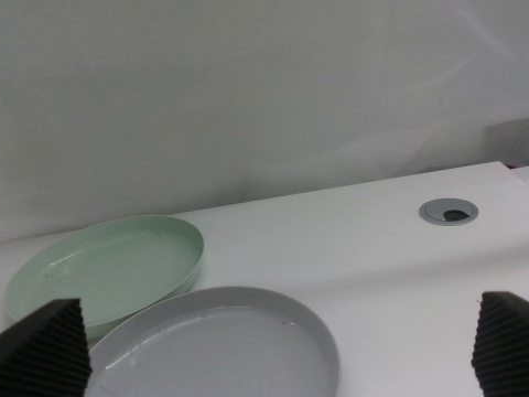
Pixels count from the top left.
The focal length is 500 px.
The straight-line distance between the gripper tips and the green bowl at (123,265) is 0.433m.
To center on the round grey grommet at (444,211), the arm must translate right.
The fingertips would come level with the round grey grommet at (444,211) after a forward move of 0.392m.
